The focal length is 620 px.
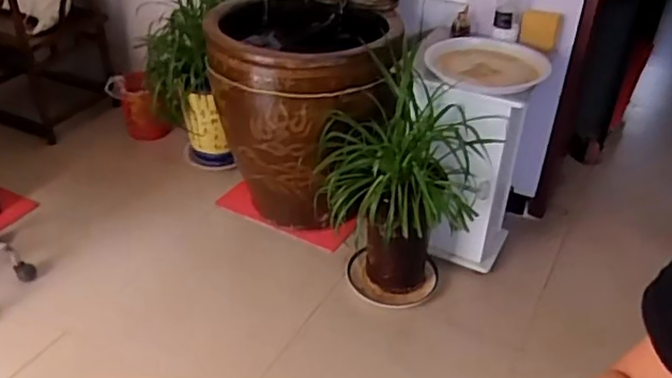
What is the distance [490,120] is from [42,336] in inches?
60.96

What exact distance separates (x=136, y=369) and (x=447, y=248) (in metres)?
1.052

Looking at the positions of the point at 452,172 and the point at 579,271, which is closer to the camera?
the point at 452,172

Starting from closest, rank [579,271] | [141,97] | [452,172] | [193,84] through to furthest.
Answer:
[452,172]
[579,271]
[193,84]
[141,97]

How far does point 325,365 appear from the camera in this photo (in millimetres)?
1845

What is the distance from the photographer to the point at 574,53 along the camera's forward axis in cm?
178.0

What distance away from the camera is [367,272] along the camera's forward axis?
199.8 centimetres

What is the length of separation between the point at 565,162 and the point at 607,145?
0.628ft

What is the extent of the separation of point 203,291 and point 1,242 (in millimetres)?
701

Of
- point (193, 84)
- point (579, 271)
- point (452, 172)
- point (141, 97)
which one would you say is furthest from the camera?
point (141, 97)

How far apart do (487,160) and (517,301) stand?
52.8 centimetres

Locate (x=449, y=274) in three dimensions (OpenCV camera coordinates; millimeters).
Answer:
(378, 284, 2055)

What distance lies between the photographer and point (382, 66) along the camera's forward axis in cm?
178.4

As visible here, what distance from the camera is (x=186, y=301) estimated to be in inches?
82.10

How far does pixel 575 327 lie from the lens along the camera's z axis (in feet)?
6.276

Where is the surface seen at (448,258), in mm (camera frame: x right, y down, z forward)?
(380, 234, 2088)

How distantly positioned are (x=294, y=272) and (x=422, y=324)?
0.482m

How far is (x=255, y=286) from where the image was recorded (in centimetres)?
211.7

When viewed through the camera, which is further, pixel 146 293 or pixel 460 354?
pixel 146 293

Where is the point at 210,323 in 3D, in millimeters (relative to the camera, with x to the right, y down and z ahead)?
(-409, 439, 2026)

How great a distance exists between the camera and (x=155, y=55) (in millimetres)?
2478

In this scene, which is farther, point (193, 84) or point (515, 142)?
point (193, 84)

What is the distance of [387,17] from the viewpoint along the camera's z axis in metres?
1.947
